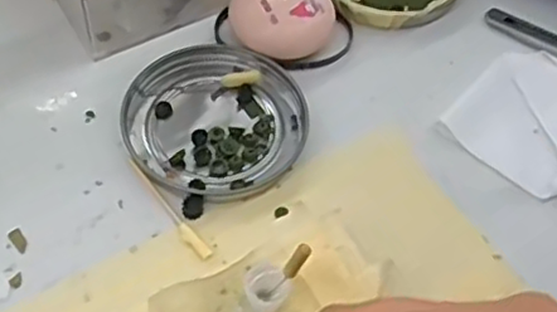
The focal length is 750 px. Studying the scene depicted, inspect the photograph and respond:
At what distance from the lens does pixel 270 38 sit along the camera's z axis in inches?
13.49

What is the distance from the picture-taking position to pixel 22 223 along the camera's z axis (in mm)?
300

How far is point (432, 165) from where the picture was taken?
1.085 feet

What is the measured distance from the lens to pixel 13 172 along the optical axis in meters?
0.313

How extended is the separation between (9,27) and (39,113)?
0.192 feet

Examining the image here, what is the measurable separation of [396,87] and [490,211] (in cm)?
7.1

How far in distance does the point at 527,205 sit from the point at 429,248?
0.047m

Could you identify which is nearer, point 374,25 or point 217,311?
point 217,311

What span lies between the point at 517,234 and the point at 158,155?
0.151 meters

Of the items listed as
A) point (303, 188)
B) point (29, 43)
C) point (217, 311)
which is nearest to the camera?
point (217, 311)

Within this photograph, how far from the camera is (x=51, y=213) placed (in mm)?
304

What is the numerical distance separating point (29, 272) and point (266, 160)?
0.107m

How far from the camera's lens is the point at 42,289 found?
0.286 m

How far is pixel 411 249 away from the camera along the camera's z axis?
309mm

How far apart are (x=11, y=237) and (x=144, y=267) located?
0.055 metres

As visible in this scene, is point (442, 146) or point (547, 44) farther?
point (547, 44)

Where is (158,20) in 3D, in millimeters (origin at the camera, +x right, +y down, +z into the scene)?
(-59, -66, 362)

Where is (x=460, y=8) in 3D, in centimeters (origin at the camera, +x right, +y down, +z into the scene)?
(9.0, -7.4, 38.2)

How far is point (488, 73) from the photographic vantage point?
0.360 meters

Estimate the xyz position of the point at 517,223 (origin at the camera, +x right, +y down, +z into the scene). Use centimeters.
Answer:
(9.6, 2.7, 31.6)

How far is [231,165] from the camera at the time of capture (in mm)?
321

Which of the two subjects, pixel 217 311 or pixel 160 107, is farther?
pixel 160 107

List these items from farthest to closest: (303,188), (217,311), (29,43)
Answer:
1. (29,43)
2. (303,188)
3. (217,311)
